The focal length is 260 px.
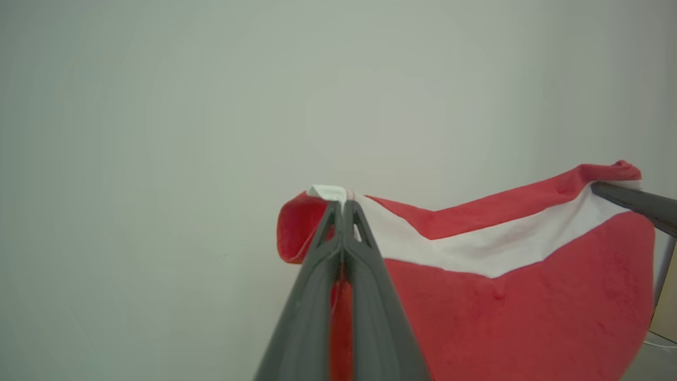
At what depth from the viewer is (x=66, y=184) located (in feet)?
0.668

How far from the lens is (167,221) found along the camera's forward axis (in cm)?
24.0

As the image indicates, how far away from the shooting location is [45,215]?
20.0 cm

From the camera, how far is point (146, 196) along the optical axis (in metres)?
0.230

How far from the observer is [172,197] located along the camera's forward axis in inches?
9.45

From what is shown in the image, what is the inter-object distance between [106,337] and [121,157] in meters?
0.169

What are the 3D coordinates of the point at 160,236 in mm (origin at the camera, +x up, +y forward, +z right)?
(-51, 238, -162)

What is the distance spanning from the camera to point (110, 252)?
22.2 cm

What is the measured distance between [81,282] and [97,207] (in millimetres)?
69

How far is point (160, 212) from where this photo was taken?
23.6cm

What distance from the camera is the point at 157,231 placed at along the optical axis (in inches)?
9.30

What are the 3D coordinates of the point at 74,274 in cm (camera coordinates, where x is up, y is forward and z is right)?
(-8.0, 21.2, -22.4)

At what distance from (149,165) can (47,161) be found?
73 millimetres

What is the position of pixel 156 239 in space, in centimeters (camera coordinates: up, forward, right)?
(-5.3, 23.7, -16.5)

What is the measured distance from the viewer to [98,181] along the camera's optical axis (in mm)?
214
